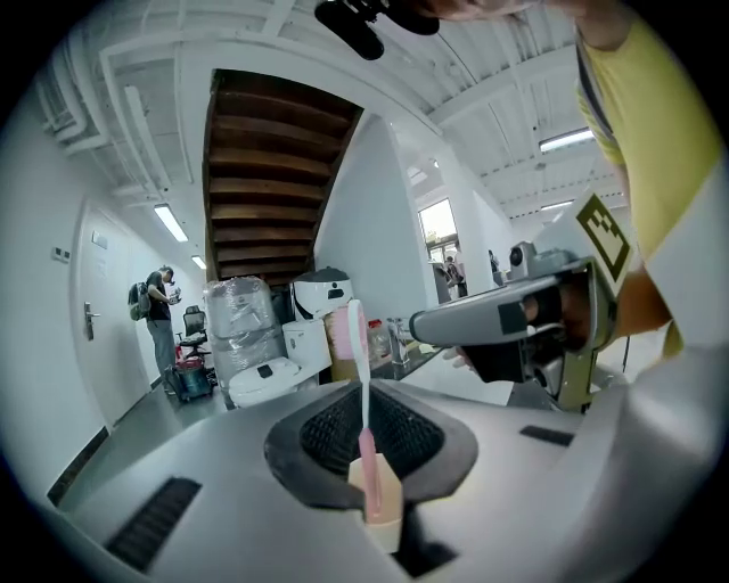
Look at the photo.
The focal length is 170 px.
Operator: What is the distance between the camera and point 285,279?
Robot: About 8.2 feet.
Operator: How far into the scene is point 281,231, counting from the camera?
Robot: About 6.4 feet.
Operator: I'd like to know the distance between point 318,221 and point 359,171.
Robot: About 2.6 feet.
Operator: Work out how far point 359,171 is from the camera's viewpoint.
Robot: About 5.0 feet.
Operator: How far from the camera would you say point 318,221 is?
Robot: About 6.7 feet.
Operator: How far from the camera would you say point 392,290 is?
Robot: About 4.8 feet.
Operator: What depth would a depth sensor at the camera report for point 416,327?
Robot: About 0.4 feet.
